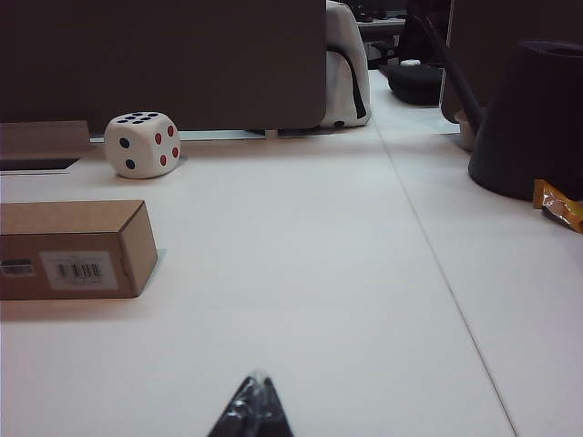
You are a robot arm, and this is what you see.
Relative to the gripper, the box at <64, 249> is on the left.
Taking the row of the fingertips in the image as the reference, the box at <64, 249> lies above it.
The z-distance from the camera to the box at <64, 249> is 35.1 centimetres.
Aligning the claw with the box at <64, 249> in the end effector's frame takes 19.2 centimetres to the left and 12.5 centimetres down.
